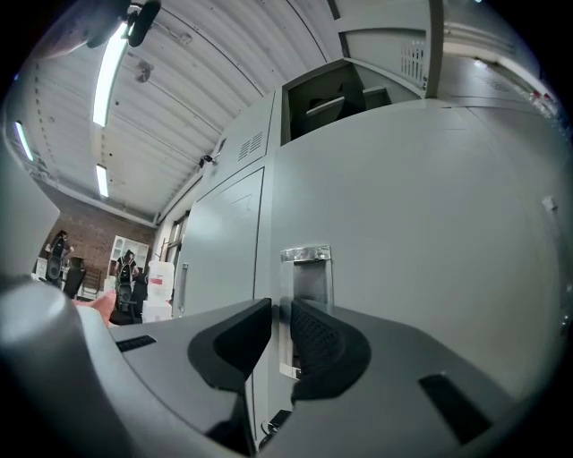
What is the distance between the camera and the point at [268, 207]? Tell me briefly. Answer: Roughly 0.169 m.
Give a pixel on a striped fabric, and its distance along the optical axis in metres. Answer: I don't see a striped fabric.
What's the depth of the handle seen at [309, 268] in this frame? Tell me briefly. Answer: Roughly 0.119 m from the viewpoint.
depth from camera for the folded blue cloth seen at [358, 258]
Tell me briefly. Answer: I'd need a view that shows the folded blue cloth, and this one doesn't.
